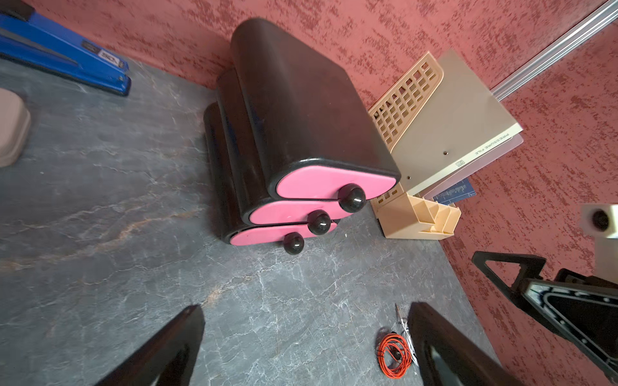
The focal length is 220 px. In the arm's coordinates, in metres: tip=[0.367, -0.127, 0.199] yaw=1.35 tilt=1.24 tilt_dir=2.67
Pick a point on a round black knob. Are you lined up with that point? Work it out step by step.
Round black knob: pixel (351, 196)
Where the gripper would land if lowered straight down: (192, 352)
Error right in the image: about 0.081 m
Error up in the image: about 0.120 m
Image right, in the arm's axes = (cos(yaw), sin(yaw)) = (cos(1.35), sin(1.35)) = (0.219, 0.976)
Image up, in the arm's axes = (-sin(yaw), cos(yaw)) = (-0.976, 0.219)
Move = error right * image right + error up * image up = 0.081 * (0.219, 0.976) + 0.120 * (-0.976, 0.219) = (-0.099, 0.105) m
Goal = tip + move = (0.367, -0.127) + (-0.099, 0.105) = (0.268, -0.022) m
Distance to move = sqrt((-0.099)^2 + 0.105^2) = 0.144 m
Lined up (within 0.02 m)? 0.144 >= 0.02, so no
